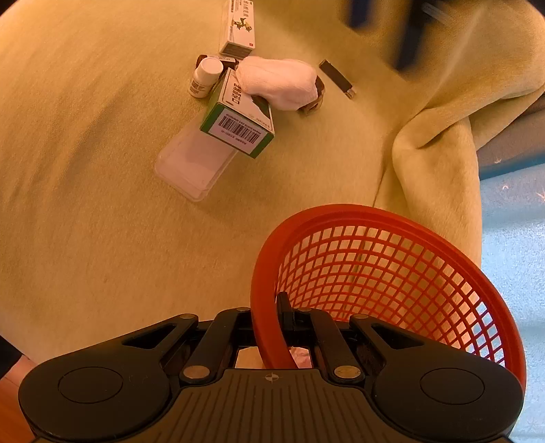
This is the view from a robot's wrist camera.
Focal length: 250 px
<question>Estimate the distance from the camera to the spot at (162, 172). Measure in inches.</question>
<answer>around 8.3 inches</answer>
<question>Taking 3.6 inches as the threshold, is the spot at (160, 203) beyond it from the camera?</question>
<answer>yes</answer>
<question>Does the spot at (187, 327) appear closer to the camera than the spot at (260, 224) in this picture?</question>
<answer>yes</answer>
<question>What's the camera depth reading for the spot at (103, 187)? Measure in inches.</question>
<answer>around 7.2 inches</answer>
<question>Find the depth of the spot at (71, 91). Measure in inches.</question>
<answer>around 6.7 inches</answer>
<question>Roughly how far is the spot at (71, 91) from the spot at (187, 327) in the actual scene? Measure in inches.</question>
<answer>around 9.9 inches</answer>
<question>What depth would a depth sensor at the camera report for the spot at (291, 156)? Measure in inches.</question>
<answer>around 11.0 inches</answer>
